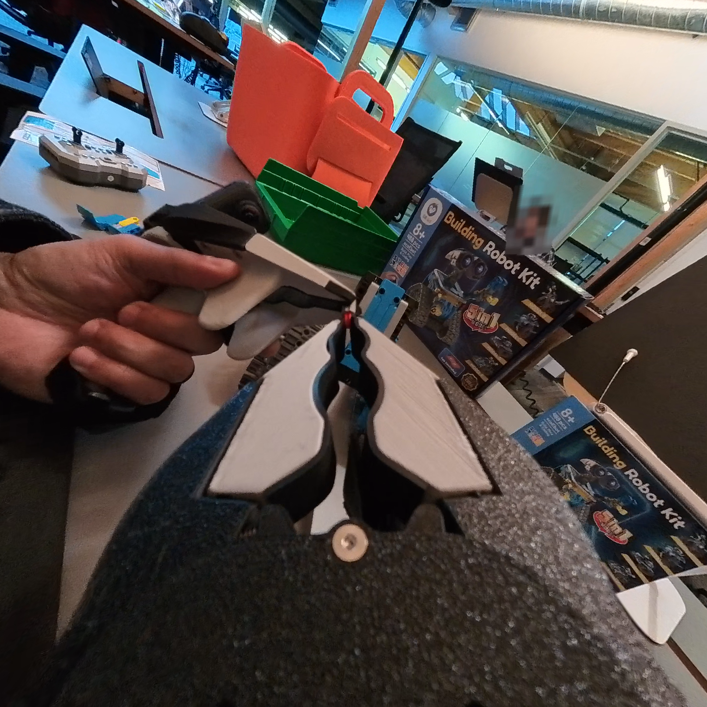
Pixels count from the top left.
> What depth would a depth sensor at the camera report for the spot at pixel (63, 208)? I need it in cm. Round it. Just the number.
33
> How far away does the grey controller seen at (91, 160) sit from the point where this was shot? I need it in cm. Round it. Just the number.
38
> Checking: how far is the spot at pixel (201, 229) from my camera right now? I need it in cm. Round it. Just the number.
17
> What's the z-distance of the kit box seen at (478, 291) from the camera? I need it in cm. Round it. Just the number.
49
